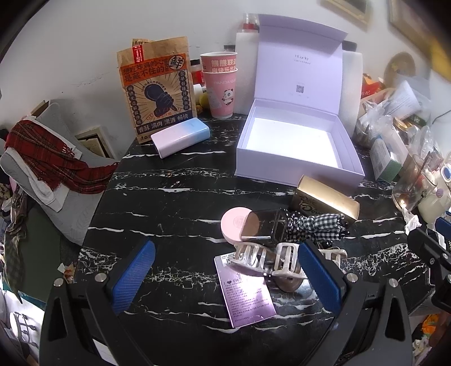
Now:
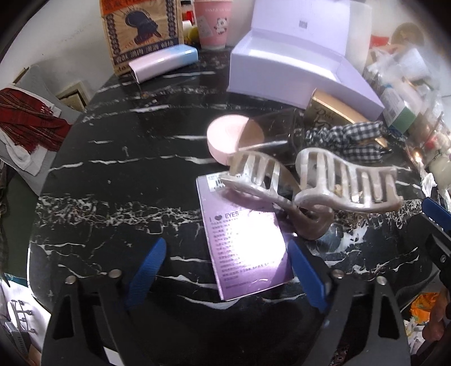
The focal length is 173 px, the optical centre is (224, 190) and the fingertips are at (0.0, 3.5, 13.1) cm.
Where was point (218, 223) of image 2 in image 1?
[229, 285]
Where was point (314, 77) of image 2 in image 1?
[303, 163]
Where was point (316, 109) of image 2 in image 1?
[300, 196]
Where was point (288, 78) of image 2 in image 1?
[282, 165]
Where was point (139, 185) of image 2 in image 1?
[174, 255]
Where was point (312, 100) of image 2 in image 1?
[297, 190]
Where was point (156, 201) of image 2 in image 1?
[188, 268]
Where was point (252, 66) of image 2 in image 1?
[254, 157]
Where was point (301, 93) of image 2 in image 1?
[293, 174]
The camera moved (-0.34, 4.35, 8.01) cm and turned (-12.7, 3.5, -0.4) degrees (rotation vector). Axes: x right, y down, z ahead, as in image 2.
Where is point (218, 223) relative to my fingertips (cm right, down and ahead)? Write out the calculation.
In image 1: (229, 285)
Lens distortion: too large to triangulate
Estimated depth ≈ 11.6 cm
Right of the camera = (x - centre x) × depth / focal length = (218 - 224) × 11.6 / 173 = -0.4 cm
Down from the camera = (y - centre y) × depth / focal length = (223 - 190) × 11.6 / 173 = 2.2 cm
Offset = (right, down, depth) - fingertips = (-0.4, 2.2, 11.6) - (0.0, 3.5, 13.1) = (-0.4, -1.3, -1.5) cm
Between the fingers? maybe
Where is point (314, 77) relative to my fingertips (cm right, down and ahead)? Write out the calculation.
In image 1: (303, 163)
Lens distortion: too large to triangulate
Estimated depth ≈ 15.5 cm
Right of the camera ≈ 10.8 cm
Down from the camera ≈ -13.7 cm
Offset = (right, down, depth) - fingertips = (10.8, -13.7, 15.5) - (0.0, 3.5, 13.1) = (10.8, -17.2, 2.4) cm
Between the fingers? no
